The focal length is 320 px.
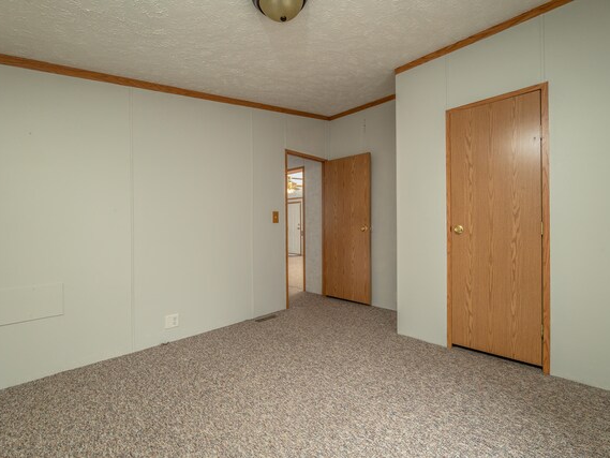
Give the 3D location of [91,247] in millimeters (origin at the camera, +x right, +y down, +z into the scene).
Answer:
(-1847, 158, 2857)

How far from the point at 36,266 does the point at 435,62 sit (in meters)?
3.74

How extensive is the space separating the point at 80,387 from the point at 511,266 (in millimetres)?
3358

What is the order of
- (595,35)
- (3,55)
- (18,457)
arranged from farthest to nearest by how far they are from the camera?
(3,55), (595,35), (18,457)

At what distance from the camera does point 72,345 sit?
9.02ft

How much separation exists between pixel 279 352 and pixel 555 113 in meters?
2.85

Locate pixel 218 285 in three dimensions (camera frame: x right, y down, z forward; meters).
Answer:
(-0.96, 0.63, 3.64)

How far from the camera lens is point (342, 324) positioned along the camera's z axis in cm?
362

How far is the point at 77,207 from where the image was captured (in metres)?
2.79

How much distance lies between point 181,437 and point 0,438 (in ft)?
3.38

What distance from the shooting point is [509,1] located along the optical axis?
7.01ft

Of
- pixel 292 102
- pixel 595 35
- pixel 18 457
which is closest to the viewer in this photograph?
pixel 18 457

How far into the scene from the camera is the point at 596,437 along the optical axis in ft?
5.42

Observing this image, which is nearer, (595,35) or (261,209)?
(595,35)

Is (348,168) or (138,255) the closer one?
(138,255)

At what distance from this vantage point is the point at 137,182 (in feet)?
10.2

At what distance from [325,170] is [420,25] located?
101 inches

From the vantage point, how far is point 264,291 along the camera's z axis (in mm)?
4052

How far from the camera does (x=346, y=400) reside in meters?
2.09

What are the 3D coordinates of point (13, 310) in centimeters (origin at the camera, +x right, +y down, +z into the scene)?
(-221, 62, 252)

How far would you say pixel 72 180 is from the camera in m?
2.77

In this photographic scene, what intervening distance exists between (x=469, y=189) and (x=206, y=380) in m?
2.59

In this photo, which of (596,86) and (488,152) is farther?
(488,152)
